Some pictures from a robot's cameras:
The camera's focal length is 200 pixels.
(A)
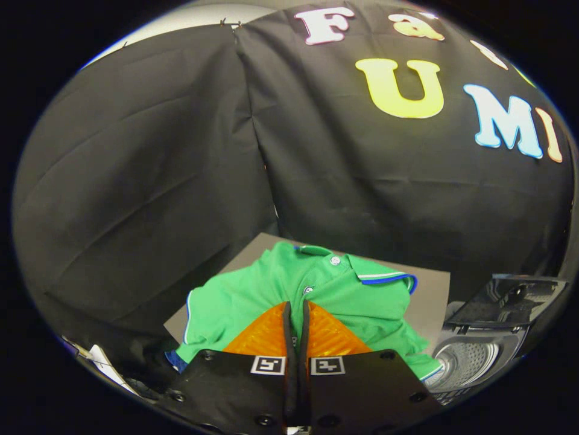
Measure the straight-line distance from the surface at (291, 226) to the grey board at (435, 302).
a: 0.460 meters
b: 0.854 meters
b: 0.854 meters

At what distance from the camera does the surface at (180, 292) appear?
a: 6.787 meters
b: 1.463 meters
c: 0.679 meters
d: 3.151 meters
c: 0.679 meters

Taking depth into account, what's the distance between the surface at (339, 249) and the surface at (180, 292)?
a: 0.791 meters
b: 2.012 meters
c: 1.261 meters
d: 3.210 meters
a: 0.791 meters

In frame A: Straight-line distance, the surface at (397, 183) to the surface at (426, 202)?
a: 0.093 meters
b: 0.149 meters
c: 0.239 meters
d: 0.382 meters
b: 0.149 meters

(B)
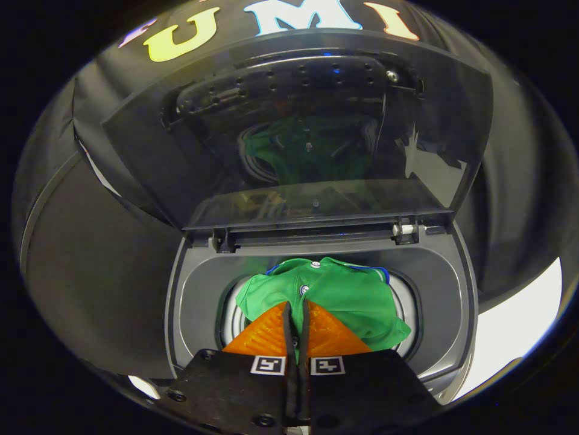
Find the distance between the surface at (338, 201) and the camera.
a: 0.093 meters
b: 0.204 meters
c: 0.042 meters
b: 0.204 meters

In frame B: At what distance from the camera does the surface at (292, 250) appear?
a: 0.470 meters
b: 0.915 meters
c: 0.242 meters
c: 0.242 meters

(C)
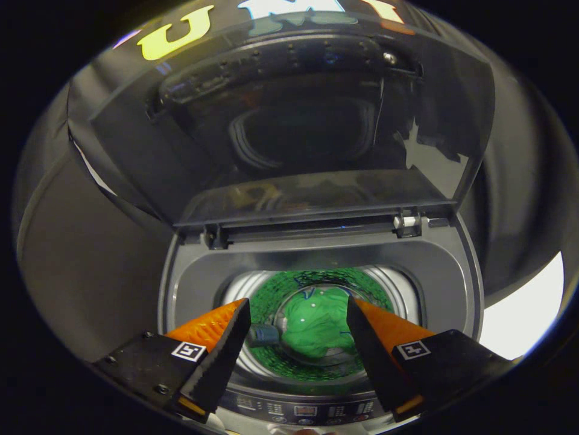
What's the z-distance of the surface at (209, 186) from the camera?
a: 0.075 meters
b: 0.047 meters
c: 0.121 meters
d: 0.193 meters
d: 0.193 meters

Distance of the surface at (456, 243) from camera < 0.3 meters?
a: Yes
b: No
a: Yes

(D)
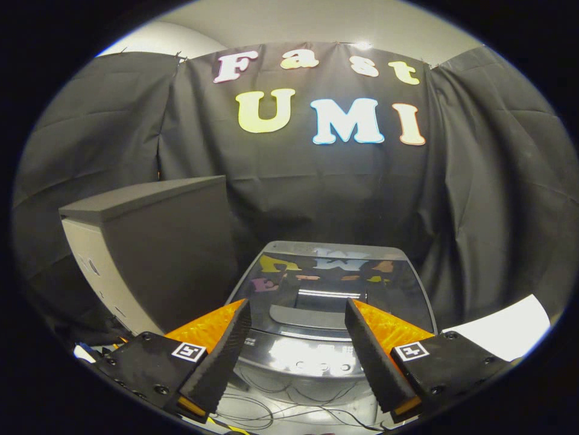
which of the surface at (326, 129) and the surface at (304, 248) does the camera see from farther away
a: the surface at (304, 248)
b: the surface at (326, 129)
b: the surface at (326, 129)

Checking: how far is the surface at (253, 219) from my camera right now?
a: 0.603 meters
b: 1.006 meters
b: 1.006 meters

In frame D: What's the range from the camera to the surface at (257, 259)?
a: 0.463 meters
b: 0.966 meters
a: 0.463 meters

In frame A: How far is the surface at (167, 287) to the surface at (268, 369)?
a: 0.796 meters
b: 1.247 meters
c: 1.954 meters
a: 0.796 meters

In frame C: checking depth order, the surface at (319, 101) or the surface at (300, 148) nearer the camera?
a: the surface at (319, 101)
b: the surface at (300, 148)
a: the surface at (319, 101)

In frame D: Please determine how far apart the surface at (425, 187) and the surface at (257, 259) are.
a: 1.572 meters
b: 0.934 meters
b: 0.934 meters

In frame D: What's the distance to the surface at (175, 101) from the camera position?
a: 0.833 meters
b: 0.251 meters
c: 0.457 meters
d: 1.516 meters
a: 0.833 meters

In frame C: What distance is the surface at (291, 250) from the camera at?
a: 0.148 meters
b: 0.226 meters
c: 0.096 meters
b: 0.226 meters

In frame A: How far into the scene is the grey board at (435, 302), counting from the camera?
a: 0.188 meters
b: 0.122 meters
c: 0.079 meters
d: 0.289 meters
a: 0.188 meters

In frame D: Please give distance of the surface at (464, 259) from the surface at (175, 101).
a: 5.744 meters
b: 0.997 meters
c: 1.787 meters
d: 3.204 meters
c: 1.787 meters

